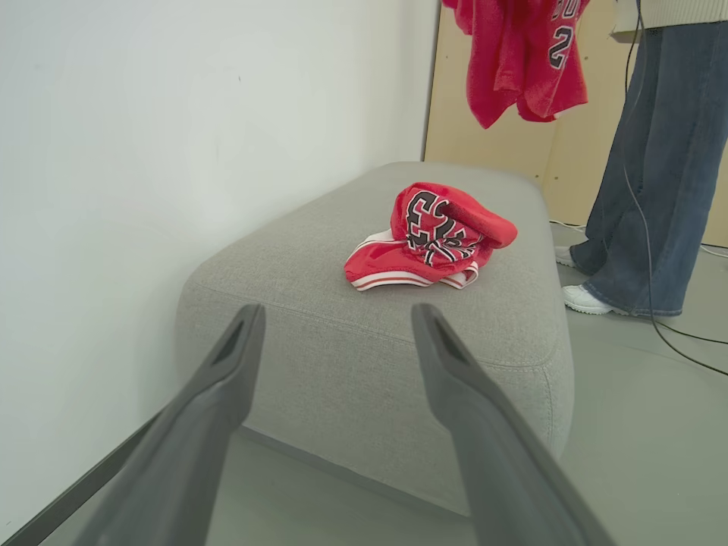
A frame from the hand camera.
Who is nearer to the camera, the seat located at (331,333) or point (177,351)? seat located at (331,333)
Who is nearer to the camera, point (206,123) or point (99,277)? point (99,277)
Who is nearer to the camera, the garment located at (429,236) or point (290,439)? garment located at (429,236)
Who is nearer to the camera, point (420,444) or point (357,98)? point (420,444)
Point (723,238) — depth in cm? Round it. 159
Roughly how far is the seat located at (331,333) from the garment located at (429,236) in the actual scene in cm? Round it. 17
